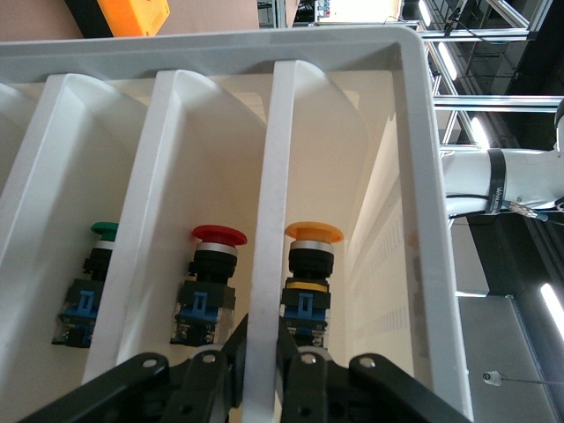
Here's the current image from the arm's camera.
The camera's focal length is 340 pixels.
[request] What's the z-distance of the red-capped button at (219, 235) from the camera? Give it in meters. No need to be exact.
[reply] 0.23 m
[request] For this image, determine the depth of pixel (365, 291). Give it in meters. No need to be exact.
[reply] 0.33 m
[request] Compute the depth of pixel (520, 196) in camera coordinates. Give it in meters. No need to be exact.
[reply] 0.46 m
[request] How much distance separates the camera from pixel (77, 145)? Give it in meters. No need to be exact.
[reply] 0.21 m
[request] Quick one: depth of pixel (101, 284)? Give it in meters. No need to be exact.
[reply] 0.21 m
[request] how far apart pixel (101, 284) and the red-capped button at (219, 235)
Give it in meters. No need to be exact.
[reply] 0.08 m
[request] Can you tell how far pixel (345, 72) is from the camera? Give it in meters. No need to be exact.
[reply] 0.19 m
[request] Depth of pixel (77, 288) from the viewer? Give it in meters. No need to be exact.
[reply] 0.21 m
